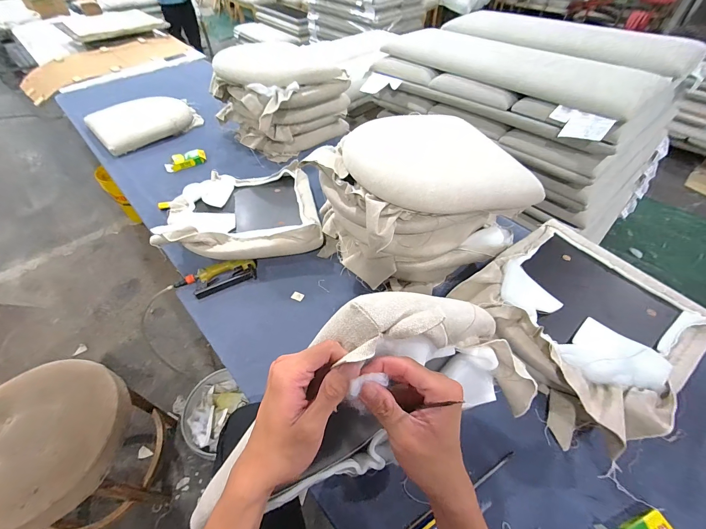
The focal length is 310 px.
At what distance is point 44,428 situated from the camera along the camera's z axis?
2.962 feet

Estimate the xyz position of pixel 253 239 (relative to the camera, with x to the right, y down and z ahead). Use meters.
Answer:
(-0.306, -0.078, 0.957)

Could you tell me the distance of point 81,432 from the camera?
2.928ft

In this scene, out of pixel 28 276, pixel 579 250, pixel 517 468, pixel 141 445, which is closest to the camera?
pixel 517 468

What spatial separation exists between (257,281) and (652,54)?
1.932 meters

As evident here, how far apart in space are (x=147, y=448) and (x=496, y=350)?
153.5 cm

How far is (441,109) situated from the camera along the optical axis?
156.3cm

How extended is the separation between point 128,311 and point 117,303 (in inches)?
3.23

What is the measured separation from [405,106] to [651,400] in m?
1.551

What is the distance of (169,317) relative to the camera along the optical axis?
1757 mm

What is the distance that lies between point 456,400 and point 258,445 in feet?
0.540

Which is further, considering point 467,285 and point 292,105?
point 292,105

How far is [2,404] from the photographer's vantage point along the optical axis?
36.42 inches

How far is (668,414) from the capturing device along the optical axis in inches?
22.45

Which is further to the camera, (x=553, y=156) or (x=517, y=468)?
(x=553, y=156)

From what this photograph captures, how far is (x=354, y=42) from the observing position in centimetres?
240.7

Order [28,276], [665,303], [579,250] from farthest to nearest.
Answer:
[28,276], [579,250], [665,303]

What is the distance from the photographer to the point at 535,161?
132.7cm

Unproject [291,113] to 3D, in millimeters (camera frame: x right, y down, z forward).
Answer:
(-264, -649, 1337)

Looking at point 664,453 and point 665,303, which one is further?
point 665,303

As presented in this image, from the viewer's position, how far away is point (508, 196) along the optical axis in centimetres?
75.3

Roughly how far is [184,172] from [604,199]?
1.986 meters

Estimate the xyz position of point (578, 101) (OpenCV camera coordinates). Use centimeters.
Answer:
(86.9, -63.0, 120.1)
